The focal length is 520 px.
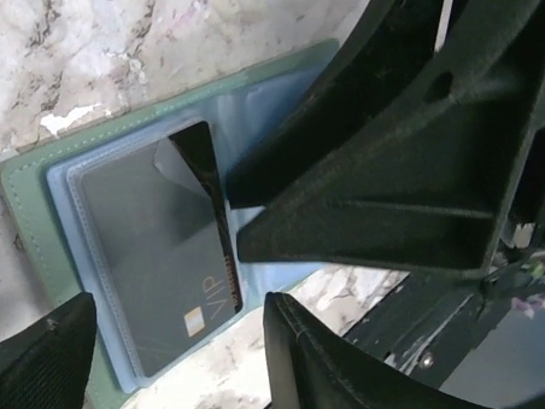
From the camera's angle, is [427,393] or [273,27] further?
[273,27]

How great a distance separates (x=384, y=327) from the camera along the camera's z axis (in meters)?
0.34

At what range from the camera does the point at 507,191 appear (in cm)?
16.0

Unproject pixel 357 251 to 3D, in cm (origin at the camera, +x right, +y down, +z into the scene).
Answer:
(2.8, 1.6, 18.2)

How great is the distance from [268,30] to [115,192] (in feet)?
0.31

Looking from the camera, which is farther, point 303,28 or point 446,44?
point 303,28

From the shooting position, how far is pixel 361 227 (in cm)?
17.9

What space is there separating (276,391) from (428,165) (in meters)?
0.08

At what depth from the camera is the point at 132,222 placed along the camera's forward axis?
175mm

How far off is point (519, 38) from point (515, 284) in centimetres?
34.3

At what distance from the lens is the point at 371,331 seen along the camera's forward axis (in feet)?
1.07

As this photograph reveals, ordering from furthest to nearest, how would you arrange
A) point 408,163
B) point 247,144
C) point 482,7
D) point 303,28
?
point 303,28, point 247,144, point 408,163, point 482,7

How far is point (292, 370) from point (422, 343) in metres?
0.29

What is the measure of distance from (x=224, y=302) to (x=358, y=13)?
146 mm

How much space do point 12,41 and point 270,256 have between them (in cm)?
10.4

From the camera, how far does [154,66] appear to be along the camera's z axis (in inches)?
7.09

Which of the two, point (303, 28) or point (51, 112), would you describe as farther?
point (303, 28)

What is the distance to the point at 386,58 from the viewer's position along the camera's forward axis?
0.19 metres

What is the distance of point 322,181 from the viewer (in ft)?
0.54

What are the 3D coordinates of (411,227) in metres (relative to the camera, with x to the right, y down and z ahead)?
(0.046, 0.008, 0.182)

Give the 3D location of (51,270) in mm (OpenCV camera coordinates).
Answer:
(-72, 21, 161)

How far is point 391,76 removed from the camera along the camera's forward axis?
19.5cm

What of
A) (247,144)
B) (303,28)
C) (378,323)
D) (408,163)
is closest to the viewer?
(408,163)
